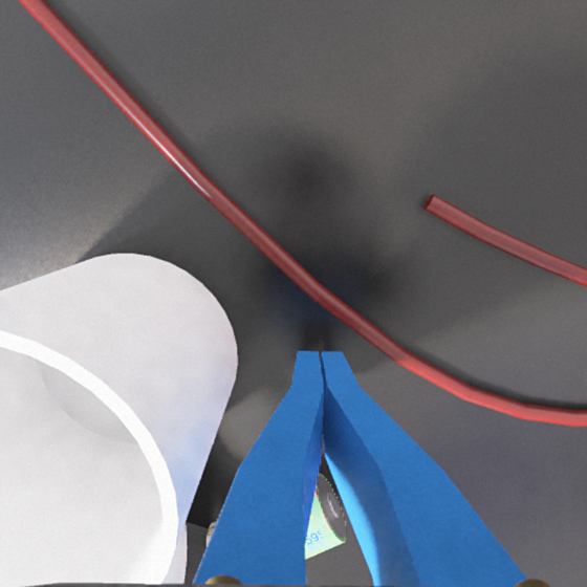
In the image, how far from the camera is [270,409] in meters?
0.17

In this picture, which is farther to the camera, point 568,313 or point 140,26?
point 568,313

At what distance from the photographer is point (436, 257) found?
0.493 ft

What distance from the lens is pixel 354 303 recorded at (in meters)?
0.15

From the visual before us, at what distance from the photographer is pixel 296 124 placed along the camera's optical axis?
14.0 centimetres

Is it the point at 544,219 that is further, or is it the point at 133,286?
the point at 544,219

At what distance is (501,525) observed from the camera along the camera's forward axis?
179mm

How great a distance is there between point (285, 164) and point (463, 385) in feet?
0.34

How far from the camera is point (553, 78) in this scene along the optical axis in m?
0.13

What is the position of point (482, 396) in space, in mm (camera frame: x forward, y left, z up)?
(158, -72, -39)

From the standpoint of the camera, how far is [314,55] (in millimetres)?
134

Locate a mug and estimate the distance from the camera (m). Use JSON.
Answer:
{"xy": [81, 447], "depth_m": 0.158}

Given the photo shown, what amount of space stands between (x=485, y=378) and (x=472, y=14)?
0.414 ft

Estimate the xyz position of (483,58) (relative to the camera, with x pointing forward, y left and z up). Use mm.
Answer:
(133, -61, 75)

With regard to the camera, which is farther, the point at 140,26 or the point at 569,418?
the point at 569,418

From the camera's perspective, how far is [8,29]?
135 millimetres

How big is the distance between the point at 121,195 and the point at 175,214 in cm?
2.0

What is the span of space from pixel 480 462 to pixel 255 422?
0.09m
